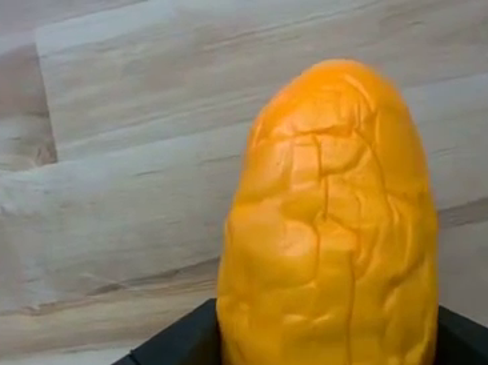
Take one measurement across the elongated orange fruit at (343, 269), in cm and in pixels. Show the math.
Real size ≈ 4.7 cm
Opposite edges: (219, 269), (436, 269)
Size in pixels = 436 − 219 = 217 px
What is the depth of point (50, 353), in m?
0.139
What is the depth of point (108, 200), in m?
0.137
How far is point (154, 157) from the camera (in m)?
0.136
